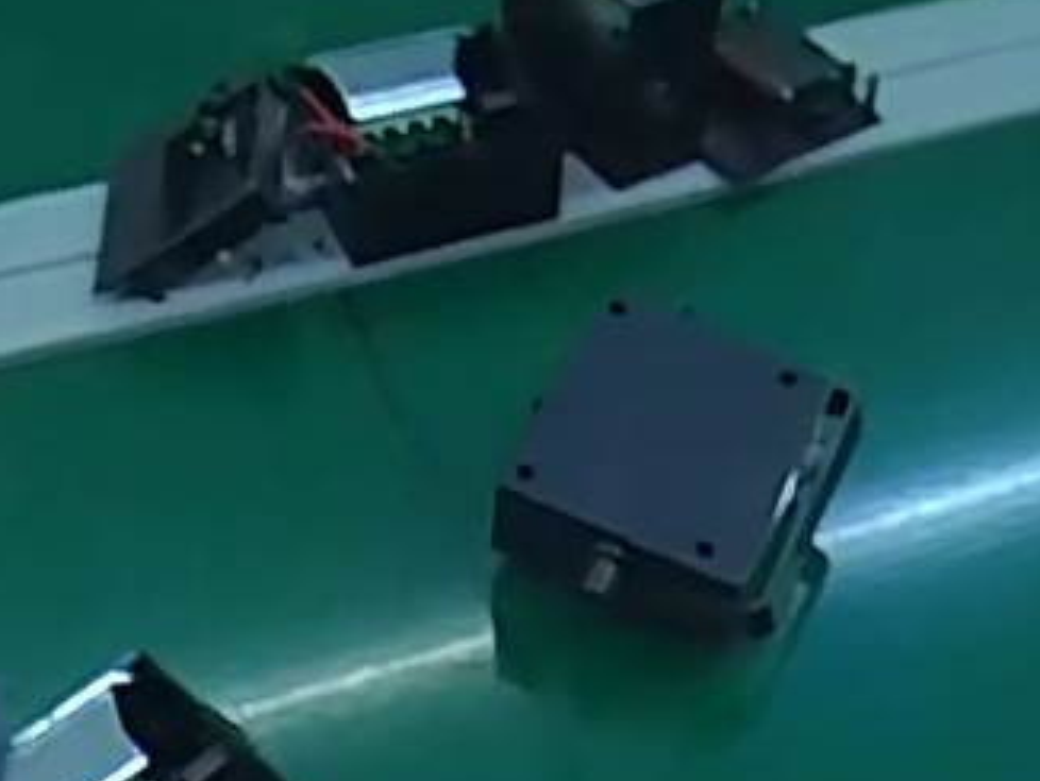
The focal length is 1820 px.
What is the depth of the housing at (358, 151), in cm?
67.4
